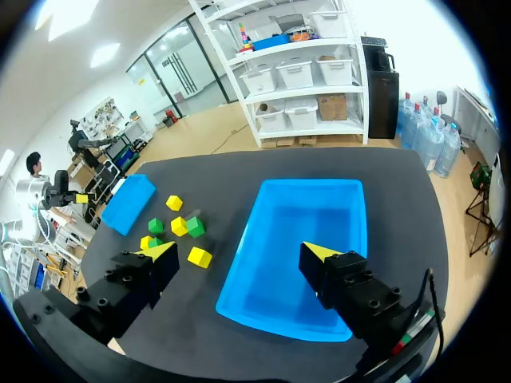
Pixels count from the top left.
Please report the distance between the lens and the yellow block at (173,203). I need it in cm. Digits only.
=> 43.2
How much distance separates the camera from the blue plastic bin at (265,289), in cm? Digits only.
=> 23.3
